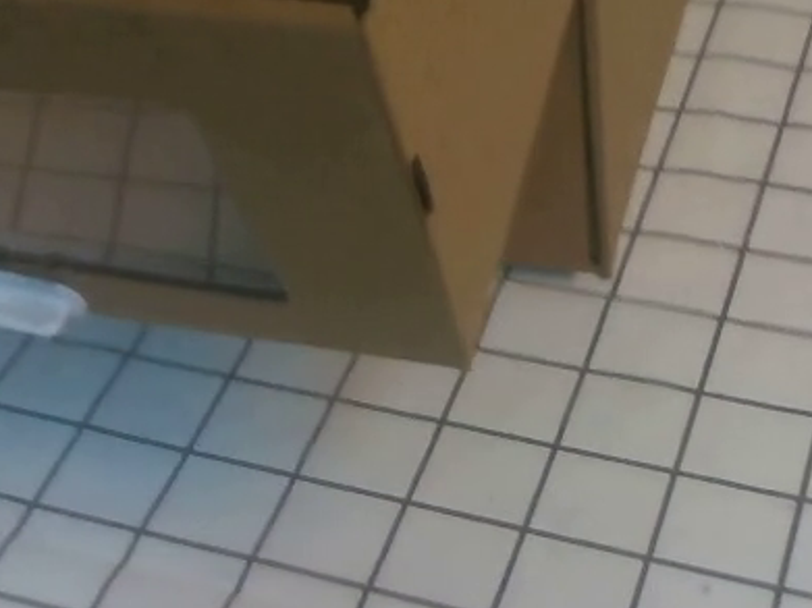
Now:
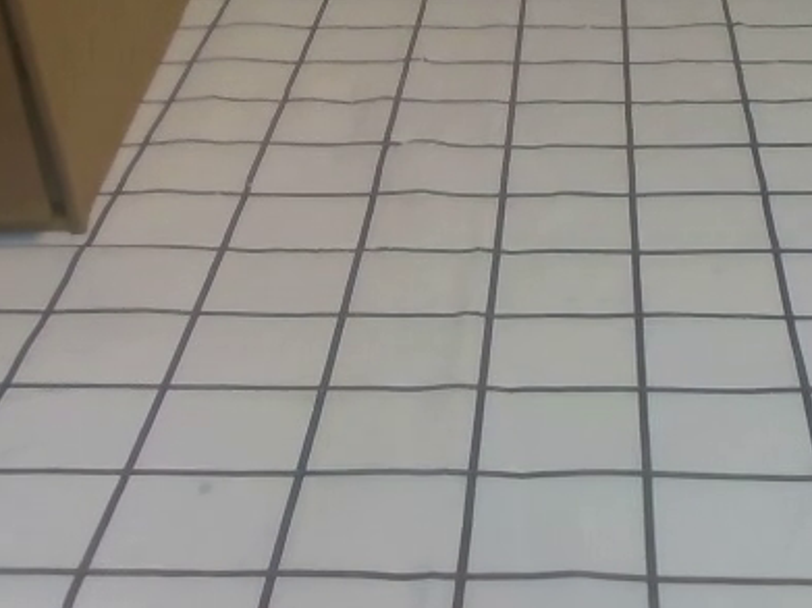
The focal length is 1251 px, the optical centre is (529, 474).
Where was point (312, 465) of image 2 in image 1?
[790, 583]
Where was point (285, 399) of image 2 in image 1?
[769, 505]
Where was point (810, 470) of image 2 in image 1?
out of view
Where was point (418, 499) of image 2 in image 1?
out of view
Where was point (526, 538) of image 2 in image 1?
out of view
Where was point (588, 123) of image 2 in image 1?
out of view
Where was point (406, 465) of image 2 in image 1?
out of view
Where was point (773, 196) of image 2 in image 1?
out of view
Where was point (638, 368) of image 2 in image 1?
out of view
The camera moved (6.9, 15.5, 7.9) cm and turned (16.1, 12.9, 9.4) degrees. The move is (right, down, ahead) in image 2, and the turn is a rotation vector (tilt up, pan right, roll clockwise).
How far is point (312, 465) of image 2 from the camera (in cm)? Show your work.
Match in image 1: (790, 583)
Lens distortion: small
Without the rotation = (790, 583) rotated by (-16.1, -12.9, -9.4) degrees = (556, 925)
Parallax in y = 925 - 465 = 460 px
Pixels from centre = 925 - 474 = 451 px
Depth = (focal length · move down - pixels from centre · move ahead) / parallax = (1251 · 15.5 - 451 · 7.9) / 460 = (19390.5 - 3562.9) / 460 = 15827.6 / 460 = 34.4 cm
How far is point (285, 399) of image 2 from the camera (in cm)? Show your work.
Match in image 1: (769, 505)
Lens distortion: small
Without the rotation = (769, 505) rotated by (-16.1, -12.9, -9.4) degrees = (520, 847)
Parallax in y = 847 - 399 = 448 px
Pixels from centre = 847 - 474 = 373 px
Depth = (focal length · move down - pixels from centre · move ahead) / parallax = (1251 · 15.5 - 373 · 7.9) / 448 = (19390.5 - 2946.7) / 448 = 16443.8 / 448 = 36.7 cm
